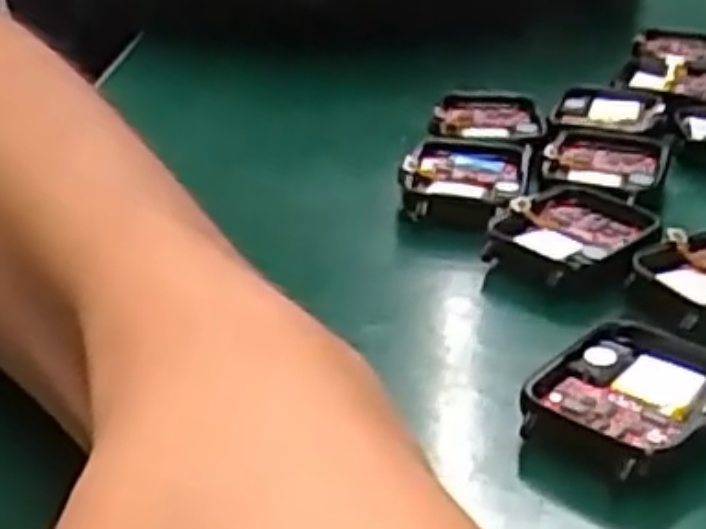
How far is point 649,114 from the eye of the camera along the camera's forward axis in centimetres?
36.7

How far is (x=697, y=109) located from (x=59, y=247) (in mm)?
254

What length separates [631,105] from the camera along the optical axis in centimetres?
38.1

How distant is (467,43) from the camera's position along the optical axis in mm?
474

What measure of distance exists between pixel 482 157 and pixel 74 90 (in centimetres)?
12.9

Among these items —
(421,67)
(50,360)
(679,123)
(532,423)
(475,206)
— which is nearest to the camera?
(50,360)

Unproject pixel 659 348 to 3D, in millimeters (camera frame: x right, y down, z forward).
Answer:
(69, 19, 241)

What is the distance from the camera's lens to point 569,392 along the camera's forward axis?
23.1 cm

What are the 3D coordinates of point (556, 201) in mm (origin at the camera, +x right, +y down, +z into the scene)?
(57, -18, 303)

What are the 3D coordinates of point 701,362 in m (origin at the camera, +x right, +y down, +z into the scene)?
(0.077, 0.022, 0.235)

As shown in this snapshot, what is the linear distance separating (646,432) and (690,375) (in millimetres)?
22

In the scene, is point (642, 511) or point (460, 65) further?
point (460, 65)

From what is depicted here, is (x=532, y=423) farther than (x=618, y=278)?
No

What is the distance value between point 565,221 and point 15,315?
0.506 ft

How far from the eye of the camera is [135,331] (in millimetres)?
166

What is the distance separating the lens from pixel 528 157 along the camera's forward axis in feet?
1.09

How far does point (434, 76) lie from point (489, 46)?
2.9cm

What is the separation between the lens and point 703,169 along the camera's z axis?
353mm

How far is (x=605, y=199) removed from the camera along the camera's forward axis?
307mm

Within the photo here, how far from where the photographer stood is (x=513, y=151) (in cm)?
34.1

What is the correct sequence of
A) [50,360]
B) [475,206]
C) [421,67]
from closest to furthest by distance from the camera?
[50,360], [475,206], [421,67]

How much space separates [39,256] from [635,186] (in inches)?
7.39

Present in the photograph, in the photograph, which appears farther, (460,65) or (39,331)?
(460,65)
